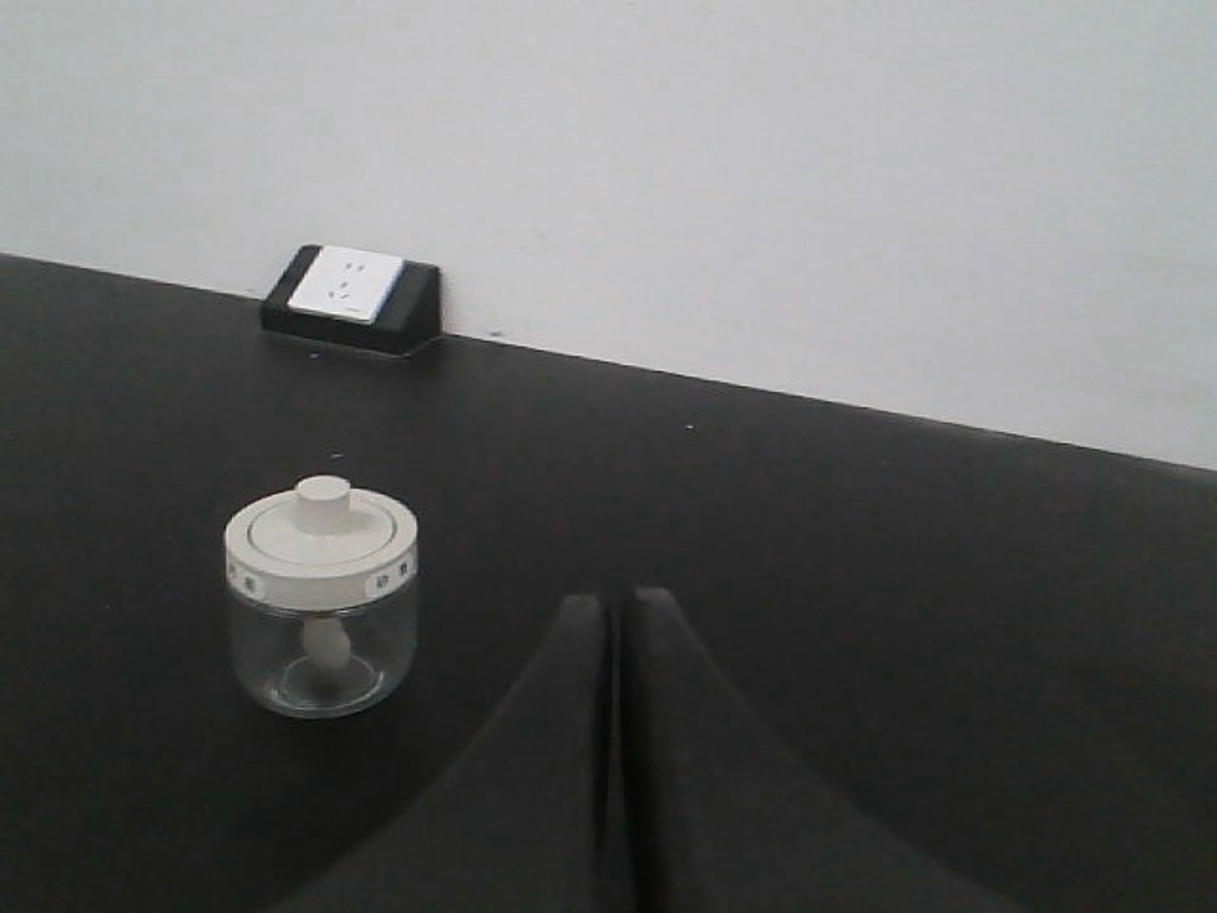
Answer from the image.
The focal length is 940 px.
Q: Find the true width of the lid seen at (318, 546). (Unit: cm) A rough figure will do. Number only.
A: 8
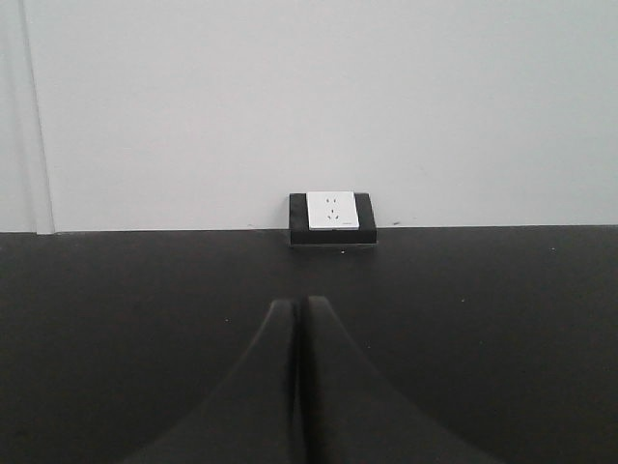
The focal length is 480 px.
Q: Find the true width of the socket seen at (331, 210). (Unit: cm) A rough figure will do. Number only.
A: 8
